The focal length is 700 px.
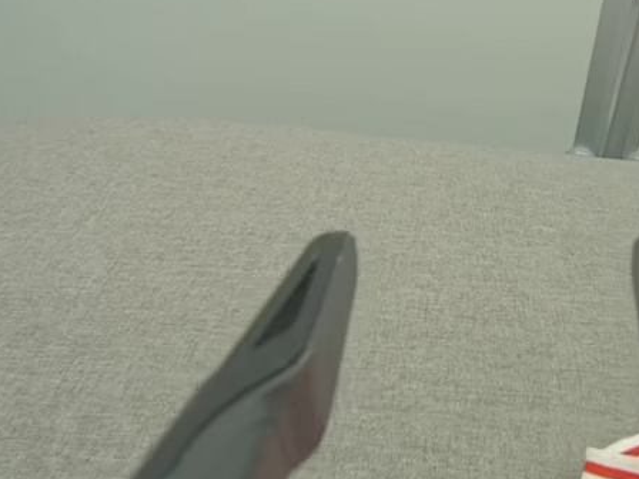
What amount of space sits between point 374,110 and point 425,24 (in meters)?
0.108

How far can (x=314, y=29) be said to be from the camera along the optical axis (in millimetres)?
716

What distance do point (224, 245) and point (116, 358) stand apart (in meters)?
0.077

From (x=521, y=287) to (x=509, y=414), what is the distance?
0.075 meters

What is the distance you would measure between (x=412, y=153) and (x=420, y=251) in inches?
4.48

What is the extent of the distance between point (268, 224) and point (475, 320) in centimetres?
11.6

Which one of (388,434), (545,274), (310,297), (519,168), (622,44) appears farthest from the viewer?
(622,44)

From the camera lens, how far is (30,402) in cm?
26.1

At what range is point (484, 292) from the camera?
0.298m

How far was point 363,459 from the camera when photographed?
0.756 ft

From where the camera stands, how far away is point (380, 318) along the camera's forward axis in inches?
11.24

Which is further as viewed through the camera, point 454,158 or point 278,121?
point 278,121

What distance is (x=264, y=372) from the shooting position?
0.266 ft

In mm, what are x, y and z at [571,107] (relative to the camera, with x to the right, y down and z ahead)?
(269, -143, 710)

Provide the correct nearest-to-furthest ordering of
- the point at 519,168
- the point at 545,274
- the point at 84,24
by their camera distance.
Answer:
the point at 545,274, the point at 519,168, the point at 84,24

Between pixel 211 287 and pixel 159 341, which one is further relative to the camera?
pixel 211 287

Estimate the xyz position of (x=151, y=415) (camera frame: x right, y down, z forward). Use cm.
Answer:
(-5.4, 5.9, 25.2)

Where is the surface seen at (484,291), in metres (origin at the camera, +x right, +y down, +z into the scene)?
(0.072, 0.023, 0.300)

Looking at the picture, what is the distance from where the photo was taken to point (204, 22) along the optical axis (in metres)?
0.732

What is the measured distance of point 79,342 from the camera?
0.935 ft

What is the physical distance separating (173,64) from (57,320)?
1.680 ft

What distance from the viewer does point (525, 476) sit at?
0.726 ft

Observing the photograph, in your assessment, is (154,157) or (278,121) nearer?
(154,157)
